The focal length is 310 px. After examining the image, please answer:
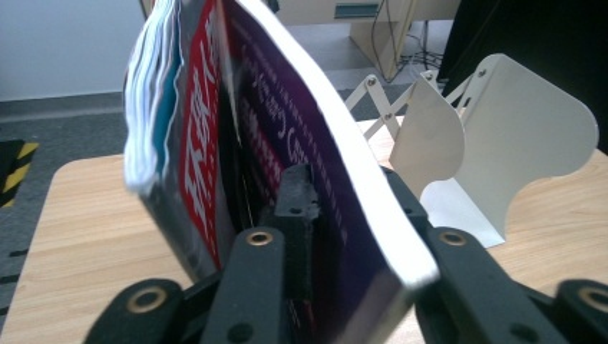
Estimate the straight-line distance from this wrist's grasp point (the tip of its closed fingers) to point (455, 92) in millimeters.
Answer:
315

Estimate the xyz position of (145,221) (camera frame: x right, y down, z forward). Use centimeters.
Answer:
(-18.3, 5.7, 35.7)

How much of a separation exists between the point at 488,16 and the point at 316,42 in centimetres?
107.9

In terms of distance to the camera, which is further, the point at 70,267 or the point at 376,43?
the point at 376,43

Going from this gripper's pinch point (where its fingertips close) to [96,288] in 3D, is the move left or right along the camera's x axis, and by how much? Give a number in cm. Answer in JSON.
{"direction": "left", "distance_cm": 21.3}

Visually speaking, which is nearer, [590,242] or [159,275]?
[159,275]

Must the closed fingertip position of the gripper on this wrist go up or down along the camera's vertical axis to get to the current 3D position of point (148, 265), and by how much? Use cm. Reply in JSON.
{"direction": "down", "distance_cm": 9.0}

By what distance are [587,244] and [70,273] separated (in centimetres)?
58.5

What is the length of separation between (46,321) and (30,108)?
5.267 ft

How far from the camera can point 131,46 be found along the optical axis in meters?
1.34

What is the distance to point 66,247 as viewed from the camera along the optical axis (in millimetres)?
329

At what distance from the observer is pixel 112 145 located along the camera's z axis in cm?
134.7

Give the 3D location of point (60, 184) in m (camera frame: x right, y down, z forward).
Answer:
(-0.303, 0.015, 0.384)

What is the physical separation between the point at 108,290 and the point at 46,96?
1.57 meters

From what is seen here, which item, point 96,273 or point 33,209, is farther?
point 33,209

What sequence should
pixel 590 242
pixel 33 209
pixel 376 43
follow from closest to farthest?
pixel 590 242, pixel 33 209, pixel 376 43

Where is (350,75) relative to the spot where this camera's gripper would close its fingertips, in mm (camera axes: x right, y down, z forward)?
(261, -578, 1718)

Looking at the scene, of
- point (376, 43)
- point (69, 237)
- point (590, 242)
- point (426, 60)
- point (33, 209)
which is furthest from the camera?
point (426, 60)

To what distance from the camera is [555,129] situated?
294 mm

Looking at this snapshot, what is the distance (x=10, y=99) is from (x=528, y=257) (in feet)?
6.36

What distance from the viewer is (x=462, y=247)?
0.224 feet

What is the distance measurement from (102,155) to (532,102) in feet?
4.83

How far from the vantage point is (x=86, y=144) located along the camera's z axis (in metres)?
1.34

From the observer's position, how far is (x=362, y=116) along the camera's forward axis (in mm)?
1578

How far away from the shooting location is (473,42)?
1343mm

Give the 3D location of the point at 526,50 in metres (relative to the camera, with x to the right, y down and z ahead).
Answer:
(0.992, -0.541, 1.377)

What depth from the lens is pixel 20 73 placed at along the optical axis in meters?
1.32
